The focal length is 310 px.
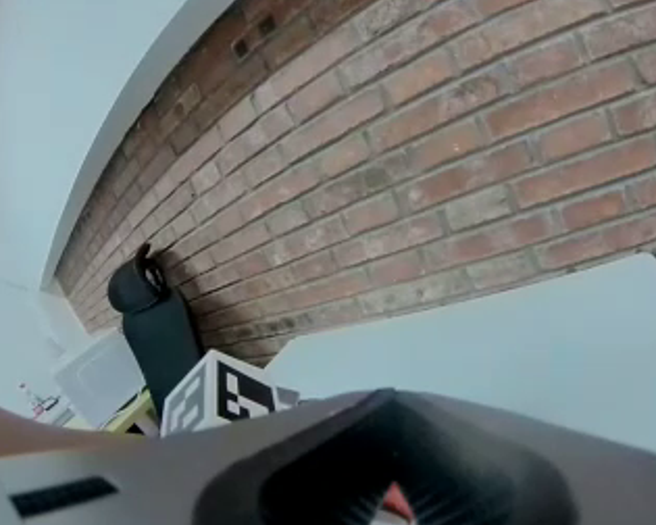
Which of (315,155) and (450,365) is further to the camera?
(315,155)

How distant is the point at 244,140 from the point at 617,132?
0.663 m

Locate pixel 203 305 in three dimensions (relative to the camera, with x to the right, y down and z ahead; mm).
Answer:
(-379, 129, 967)

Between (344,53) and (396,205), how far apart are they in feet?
0.883

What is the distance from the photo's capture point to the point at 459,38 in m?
0.358

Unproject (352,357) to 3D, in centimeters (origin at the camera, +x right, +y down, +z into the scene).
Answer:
(4.3, 18.0, 59.0)

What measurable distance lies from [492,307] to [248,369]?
40.0 centimetres

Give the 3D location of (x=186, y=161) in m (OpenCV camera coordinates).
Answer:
(-0.350, -0.236, 0.746)

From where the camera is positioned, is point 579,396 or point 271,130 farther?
point 271,130

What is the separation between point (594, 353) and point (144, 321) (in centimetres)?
110.8

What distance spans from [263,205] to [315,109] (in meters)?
0.237

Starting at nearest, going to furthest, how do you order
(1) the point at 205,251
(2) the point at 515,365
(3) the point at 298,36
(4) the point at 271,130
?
(2) the point at 515,365 < (3) the point at 298,36 < (4) the point at 271,130 < (1) the point at 205,251

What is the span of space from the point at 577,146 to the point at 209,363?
1.647 ft

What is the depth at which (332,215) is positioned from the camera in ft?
1.966

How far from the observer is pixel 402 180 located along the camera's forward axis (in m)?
0.498

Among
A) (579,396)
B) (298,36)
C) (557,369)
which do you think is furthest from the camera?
(298,36)

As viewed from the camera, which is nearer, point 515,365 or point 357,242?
point 515,365

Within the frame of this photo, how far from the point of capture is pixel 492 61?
13.72 inches

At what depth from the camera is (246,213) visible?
711 millimetres

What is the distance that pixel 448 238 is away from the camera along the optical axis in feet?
1.638

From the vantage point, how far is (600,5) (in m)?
0.234

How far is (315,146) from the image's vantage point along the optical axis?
1.816ft

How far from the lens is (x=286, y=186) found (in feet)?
2.048
